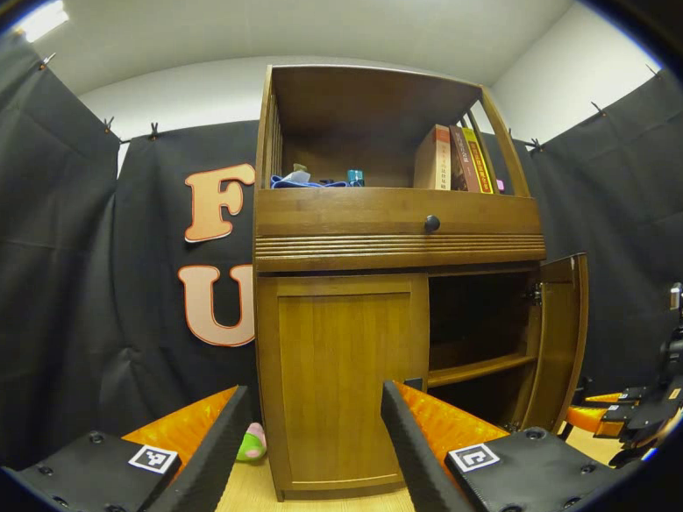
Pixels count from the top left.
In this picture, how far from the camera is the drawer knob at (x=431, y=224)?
0.445 m
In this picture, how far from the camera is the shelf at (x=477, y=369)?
0.479 m
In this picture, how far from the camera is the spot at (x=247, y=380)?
0.852 m
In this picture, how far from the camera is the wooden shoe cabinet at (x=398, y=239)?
0.450 m
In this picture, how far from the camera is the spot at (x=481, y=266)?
0.471 m
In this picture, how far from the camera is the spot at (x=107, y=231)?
0.778 m
